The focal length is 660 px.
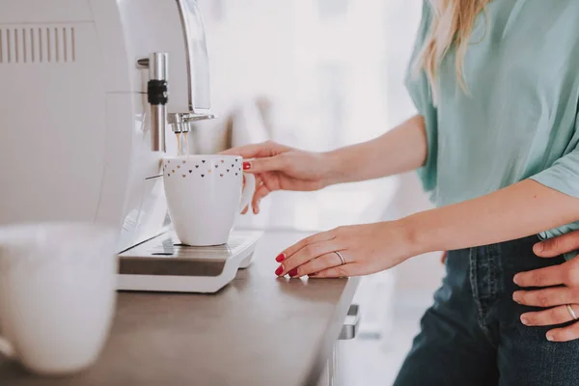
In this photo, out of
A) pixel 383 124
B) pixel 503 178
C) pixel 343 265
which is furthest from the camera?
pixel 383 124

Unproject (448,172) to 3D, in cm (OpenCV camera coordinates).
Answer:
(27, -4, 115)

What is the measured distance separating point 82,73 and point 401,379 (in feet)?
2.34

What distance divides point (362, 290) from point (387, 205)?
0.38 m

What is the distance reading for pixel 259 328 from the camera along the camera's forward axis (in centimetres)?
64

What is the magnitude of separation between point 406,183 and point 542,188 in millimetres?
1935

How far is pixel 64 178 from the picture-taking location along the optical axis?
851mm

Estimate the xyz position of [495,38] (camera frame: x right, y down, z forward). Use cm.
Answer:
(32, -24, 104)

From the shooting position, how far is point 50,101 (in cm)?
85

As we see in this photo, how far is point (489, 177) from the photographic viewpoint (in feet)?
3.46

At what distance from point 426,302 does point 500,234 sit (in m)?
2.07

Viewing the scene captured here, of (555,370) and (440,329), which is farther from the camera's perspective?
(440,329)

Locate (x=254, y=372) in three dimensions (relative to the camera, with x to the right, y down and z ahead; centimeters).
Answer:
(-3, 14, 52)

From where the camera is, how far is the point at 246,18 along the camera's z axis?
268cm

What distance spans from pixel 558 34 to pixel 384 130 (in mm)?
1751

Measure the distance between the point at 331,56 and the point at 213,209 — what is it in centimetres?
192

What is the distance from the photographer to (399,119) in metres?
2.69

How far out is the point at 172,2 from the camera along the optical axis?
0.92 meters

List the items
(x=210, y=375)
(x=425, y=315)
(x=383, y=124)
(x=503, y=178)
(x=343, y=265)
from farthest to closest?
(x=383, y=124)
(x=425, y=315)
(x=503, y=178)
(x=343, y=265)
(x=210, y=375)

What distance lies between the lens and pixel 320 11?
2678 mm

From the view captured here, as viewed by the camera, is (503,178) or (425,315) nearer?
(503,178)

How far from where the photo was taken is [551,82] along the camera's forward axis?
938mm

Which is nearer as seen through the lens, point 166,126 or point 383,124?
point 166,126
